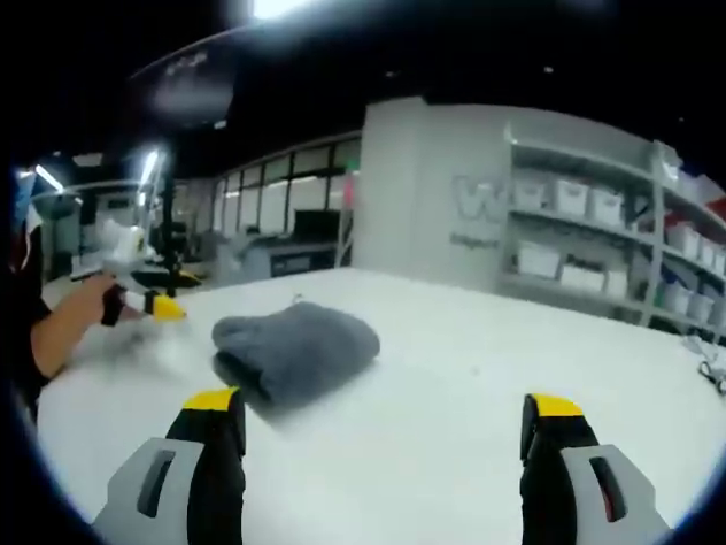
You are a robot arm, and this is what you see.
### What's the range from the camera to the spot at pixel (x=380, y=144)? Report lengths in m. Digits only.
2.603

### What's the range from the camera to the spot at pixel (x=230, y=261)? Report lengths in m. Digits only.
2.352

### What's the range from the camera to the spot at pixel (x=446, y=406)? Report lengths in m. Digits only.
0.247

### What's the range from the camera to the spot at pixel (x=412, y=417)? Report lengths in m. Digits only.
0.229

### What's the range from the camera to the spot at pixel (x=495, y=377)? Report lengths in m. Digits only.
0.301

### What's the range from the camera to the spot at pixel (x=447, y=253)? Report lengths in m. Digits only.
2.492

